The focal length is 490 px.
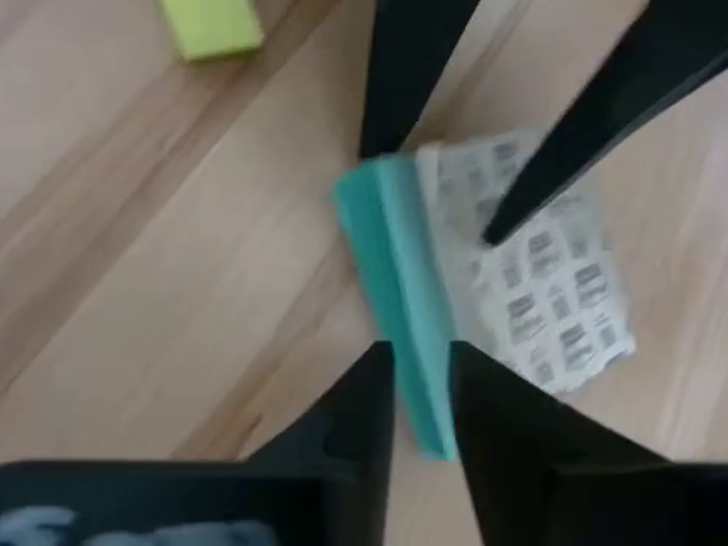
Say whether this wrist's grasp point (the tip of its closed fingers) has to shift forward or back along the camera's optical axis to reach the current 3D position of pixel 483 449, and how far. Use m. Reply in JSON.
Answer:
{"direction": "back", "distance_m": 0.027}

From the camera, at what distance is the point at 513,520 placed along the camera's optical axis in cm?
6.9

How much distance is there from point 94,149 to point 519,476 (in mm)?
107

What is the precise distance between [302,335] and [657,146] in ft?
0.490

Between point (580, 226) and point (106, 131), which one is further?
point (580, 226)

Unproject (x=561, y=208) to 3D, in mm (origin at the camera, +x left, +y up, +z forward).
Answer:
(-62, 20, 152)

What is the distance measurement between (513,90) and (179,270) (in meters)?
0.115

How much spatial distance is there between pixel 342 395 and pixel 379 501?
0.017 meters

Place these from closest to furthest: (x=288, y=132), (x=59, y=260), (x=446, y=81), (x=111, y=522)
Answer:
(x=111, y=522) < (x=59, y=260) < (x=288, y=132) < (x=446, y=81)

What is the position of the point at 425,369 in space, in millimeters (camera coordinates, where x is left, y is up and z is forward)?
(-16, -25, 125)

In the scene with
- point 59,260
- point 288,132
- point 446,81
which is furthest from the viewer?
point 446,81

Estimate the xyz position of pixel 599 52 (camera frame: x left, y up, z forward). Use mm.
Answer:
(-84, 79, 173)

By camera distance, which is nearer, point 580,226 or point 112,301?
point 112,301

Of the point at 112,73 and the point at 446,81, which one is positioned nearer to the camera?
the point at 112,73

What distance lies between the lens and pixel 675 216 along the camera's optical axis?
0.583 feet

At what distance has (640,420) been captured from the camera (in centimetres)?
16.0

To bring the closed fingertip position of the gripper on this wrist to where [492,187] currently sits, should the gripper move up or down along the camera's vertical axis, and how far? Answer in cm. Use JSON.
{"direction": "up", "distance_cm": 4.4}

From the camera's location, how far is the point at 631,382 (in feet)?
0.526

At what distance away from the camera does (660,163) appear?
0.585 ft

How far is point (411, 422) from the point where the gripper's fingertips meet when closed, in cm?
3.0

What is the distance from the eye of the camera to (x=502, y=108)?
154 millimetres

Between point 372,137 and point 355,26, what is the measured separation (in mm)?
35

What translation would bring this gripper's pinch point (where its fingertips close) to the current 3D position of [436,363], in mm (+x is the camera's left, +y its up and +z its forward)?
(-6, -4, 18)

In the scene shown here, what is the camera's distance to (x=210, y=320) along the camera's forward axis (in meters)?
0.115

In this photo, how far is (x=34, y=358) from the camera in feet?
0.332

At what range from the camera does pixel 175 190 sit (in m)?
0.115
